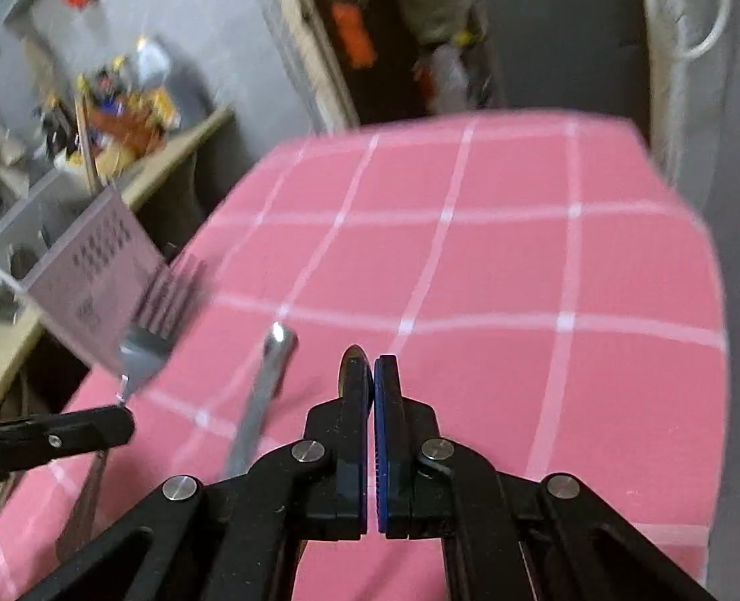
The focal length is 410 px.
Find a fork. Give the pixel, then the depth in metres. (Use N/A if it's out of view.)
column 157, row 321, 0.317 m

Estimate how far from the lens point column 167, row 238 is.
0.948 m.

